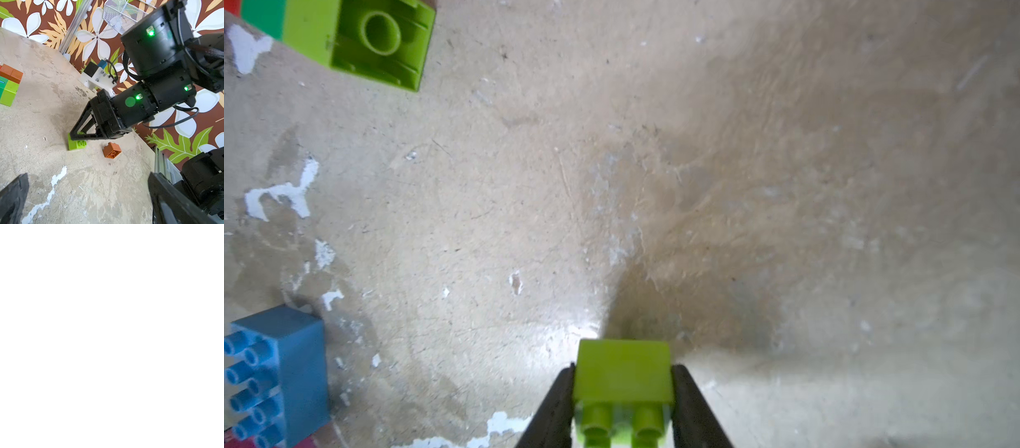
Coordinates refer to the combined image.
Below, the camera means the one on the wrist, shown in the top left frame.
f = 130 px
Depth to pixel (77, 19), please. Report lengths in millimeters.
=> Somewhere near 675 millimeters.
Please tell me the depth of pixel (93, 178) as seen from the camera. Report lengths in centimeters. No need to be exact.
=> Looks like 24 centimeters.
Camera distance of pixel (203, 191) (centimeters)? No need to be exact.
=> Pixel (203, 191) sits about 29 centimeters away.
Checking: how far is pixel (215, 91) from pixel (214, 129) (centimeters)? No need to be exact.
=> Somewhere around 49 centimeters.
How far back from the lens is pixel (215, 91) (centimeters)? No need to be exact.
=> Estimated at 18 centimeters.
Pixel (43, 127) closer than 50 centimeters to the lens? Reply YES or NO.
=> YES
